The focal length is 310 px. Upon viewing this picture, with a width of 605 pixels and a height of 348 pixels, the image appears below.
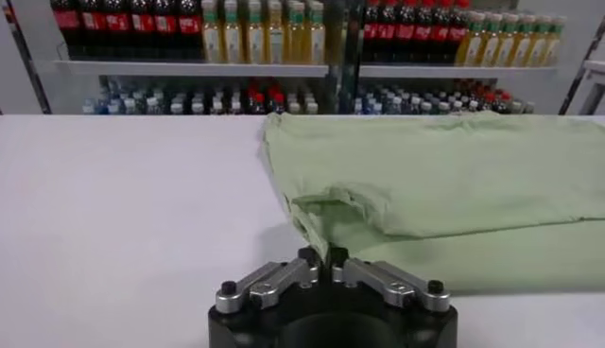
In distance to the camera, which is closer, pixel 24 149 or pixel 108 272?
pixel 108 272

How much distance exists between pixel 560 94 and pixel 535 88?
122mm

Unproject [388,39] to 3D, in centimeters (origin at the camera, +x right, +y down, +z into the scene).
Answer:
(32.1, -51.9, 115.5)

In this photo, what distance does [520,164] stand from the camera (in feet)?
1.28

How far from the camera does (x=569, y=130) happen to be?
484mm

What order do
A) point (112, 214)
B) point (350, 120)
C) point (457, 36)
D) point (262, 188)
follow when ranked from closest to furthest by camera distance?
point (112, 214) < point (262, 188) < point (350, 120) < point (457, 36)

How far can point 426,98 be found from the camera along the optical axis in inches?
54.68

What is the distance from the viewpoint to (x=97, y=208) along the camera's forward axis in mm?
273

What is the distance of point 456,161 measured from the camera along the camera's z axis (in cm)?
38.9

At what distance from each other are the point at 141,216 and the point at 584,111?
1.55 m

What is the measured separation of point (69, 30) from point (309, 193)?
110.1cm

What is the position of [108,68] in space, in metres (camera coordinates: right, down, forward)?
(-0.636, -0.361, 1.011)

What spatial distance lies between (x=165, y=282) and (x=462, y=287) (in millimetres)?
211

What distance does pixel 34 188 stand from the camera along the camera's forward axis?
291 millimetres

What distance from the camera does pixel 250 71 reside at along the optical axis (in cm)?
109.2

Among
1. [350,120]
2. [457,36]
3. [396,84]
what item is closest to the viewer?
[350,120]

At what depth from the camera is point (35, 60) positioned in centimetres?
93.7

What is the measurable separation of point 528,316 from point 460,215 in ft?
0.34

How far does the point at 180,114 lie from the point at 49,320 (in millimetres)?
1089

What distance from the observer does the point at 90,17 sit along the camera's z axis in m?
0.96

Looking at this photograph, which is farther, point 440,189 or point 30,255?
point 440,189

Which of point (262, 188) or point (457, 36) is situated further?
point (457, 36)

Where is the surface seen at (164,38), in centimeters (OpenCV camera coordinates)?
(-45.8, -46.4, 102.3)
